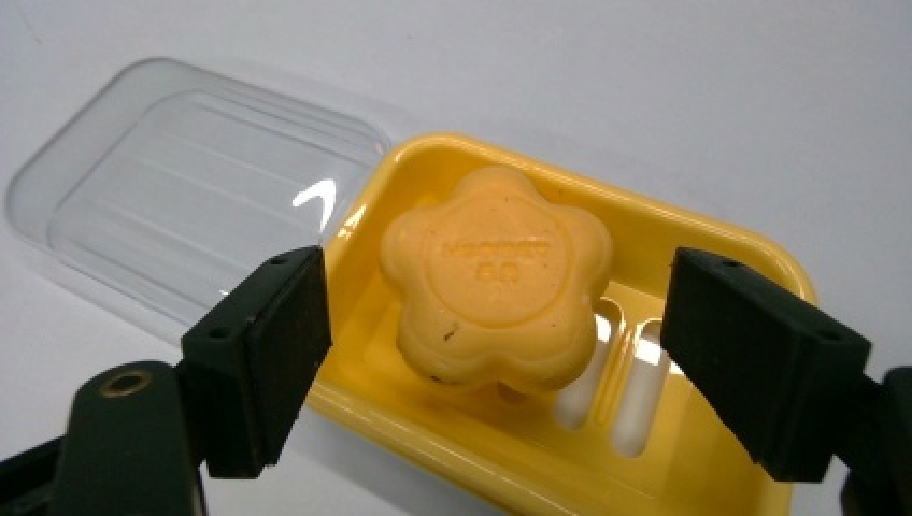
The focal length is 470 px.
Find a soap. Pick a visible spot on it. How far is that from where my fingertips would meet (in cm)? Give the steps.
Where the fingertips would meet: at (492, 285), depth ≈ 11.2 cm
Soap: at (495, 256), depth ≈ 12.0 cm
Forward = object depth - fingertip depth = 12.0 - 11.2 = 0.8 cm
Right of the fingertips ≈ 0.2 cm
Down from the fingertips ≈ -0.7 cm
Total distance = √(forward² + right² + down²) = √(0.8² + 0.2² + (-0.7)²) = 1.1 cm
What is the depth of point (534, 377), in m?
0.11
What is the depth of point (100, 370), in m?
0.16
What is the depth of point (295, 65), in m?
0.22
